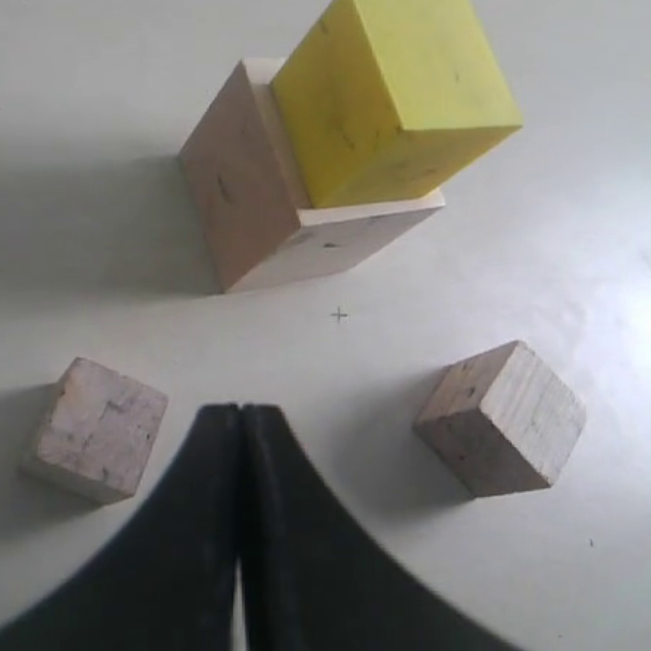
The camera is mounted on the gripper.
Depth of the yellow cube at [393, 94] from the viewer?
Answer:
24.2cm
What's the grasp width for the small cube at [500, 420]?
Answer:
7.3cm
Measure how far the small cube at [500, 420] and the yellow cube at [393, 94] are from each other.
Answer:
16.5cm
